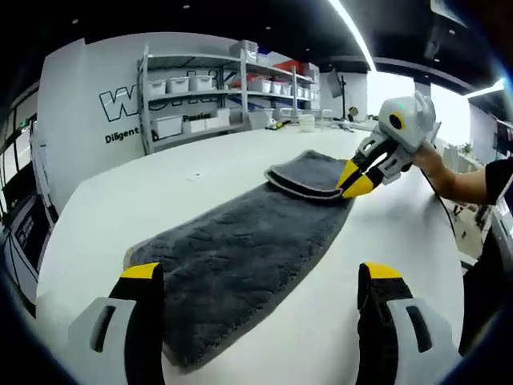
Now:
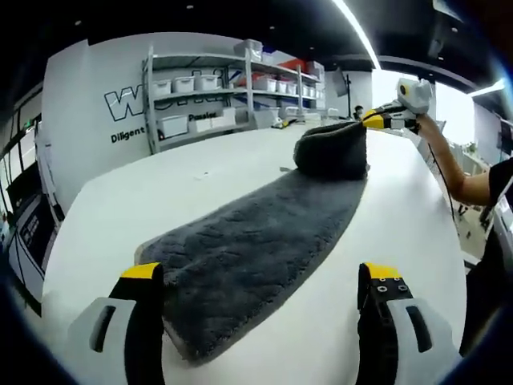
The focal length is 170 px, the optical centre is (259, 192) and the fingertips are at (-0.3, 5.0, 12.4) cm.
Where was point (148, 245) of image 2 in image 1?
[138, 248]
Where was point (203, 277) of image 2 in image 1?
[192, 282]
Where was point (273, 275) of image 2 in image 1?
[264, 280]
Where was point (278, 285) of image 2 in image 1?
[268, 292]
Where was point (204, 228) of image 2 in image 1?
[194, 231]
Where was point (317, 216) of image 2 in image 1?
[310, 218]
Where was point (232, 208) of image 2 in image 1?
[223, 211]
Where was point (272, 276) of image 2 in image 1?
[263, 281]
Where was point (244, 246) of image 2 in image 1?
[235, 249]
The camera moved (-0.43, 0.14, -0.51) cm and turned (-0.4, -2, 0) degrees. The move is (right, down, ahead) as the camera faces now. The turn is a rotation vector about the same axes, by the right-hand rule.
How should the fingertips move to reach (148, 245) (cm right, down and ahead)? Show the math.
In image 1: (138, 248)
Lens distortion: too large to triangulate
Estimated depth ≈ 17.5 cm
Right of the camera ≈ -14.2 cm
Down from the camera ≈ 6.8 cm
Offset = (right, down, depth) − fingertips = (-14.2, 6.8, 17.5) − (-0.3, 5.0, 12.4) = (-13.9, 1.8, 5.1) cm
Between the fingers? no
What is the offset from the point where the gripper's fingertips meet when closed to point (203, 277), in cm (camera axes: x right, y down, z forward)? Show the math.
In image 1: (192, 282)
Lens distortion: too large to triangulate
Estimated depth ≈ 13.9 cm
Right of the camera ≈ -5.3 cm
Down from the camera ≈ 8.0 cm
Offset = (right, down, depth) − fingertips = (-5.3, 8.0, 13.9) − (-0.3, 5.0, 12.4) = (-5.0, 3.0, 1.5) cm
Between the fingers? no
